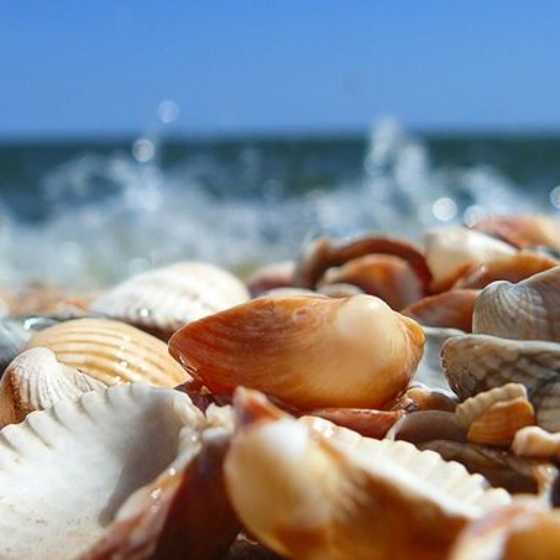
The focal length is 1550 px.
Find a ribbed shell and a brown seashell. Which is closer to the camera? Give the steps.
Ribbed shell: pixel (111, 353), depth ≈ 21.1 cm
Brown seashell: pixel (304, 351), depth ≈ 18.0 cm
Comparison: 18.0 < 21.1
Closer to the camera: brown seashell
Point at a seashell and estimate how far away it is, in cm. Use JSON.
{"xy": [344, 494], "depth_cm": 14.3}
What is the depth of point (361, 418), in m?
0.178
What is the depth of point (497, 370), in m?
0.172
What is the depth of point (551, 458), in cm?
16.0
